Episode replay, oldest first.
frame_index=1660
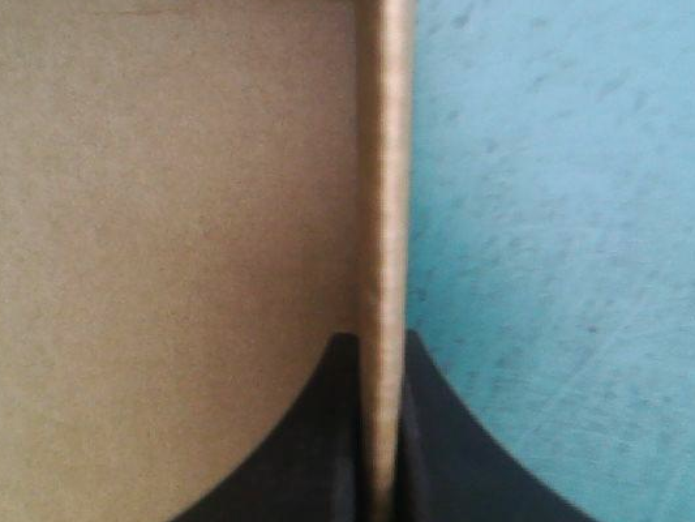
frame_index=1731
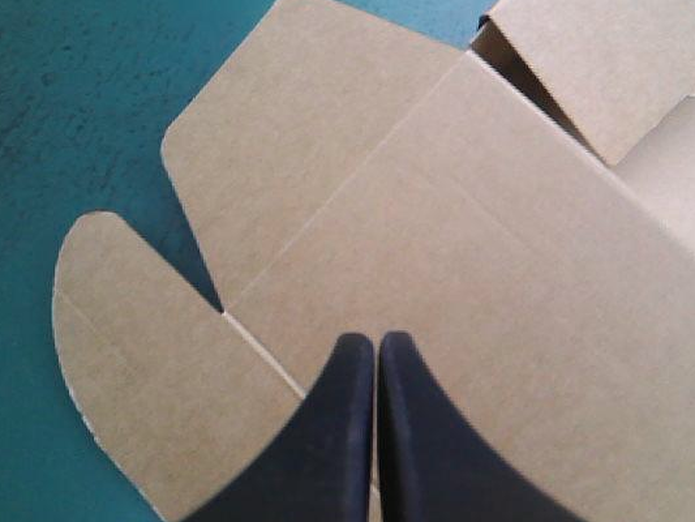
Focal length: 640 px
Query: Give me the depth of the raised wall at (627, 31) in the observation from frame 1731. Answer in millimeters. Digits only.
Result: 308
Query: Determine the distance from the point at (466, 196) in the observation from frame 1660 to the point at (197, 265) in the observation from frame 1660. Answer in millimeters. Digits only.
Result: 86
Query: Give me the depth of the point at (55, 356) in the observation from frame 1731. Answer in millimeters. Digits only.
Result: 375
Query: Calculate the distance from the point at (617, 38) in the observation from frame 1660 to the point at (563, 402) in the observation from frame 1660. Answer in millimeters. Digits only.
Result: 116
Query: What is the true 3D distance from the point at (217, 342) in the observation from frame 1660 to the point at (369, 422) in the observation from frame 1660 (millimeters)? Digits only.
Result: 103
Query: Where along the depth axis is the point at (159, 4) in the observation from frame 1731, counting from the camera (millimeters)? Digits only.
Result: 422
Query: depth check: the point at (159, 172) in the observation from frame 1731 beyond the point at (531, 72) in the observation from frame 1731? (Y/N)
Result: Y
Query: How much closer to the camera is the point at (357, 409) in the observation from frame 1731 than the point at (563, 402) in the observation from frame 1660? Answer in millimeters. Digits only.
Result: 116
